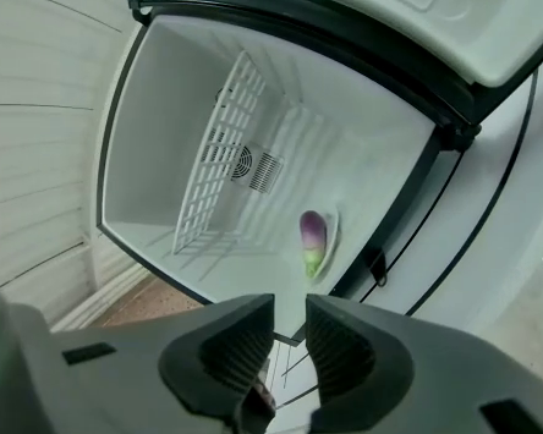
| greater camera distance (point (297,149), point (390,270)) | point (297,149) |
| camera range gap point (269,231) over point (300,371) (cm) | 17.8 |
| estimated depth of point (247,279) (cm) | 37.5 |
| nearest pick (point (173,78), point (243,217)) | point (173,78) |
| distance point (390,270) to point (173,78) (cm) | 48.5 |
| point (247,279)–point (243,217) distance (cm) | 17.1 |
